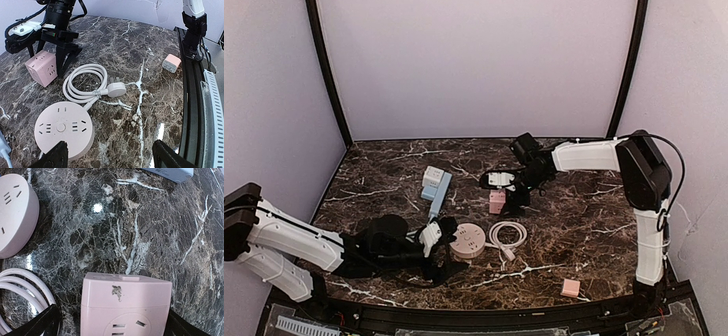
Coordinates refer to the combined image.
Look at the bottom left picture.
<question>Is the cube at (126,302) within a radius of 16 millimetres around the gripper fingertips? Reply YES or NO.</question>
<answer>NO</answer>
